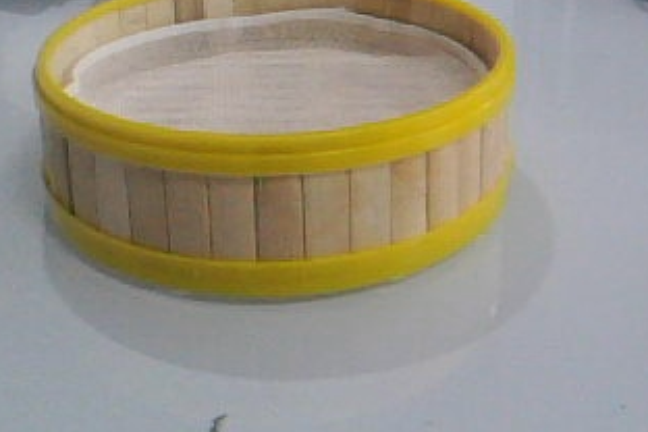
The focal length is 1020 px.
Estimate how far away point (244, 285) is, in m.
0.40
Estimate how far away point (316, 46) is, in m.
0.57
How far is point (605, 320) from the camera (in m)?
0.39
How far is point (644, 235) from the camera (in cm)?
44.8
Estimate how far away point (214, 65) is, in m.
0.55
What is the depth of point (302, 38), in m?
0.58
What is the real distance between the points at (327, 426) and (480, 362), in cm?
6.4
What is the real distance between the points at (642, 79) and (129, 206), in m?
0.34
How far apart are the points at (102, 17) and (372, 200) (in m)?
0.20
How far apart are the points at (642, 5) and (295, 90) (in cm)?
33.0
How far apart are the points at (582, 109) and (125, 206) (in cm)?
27.9
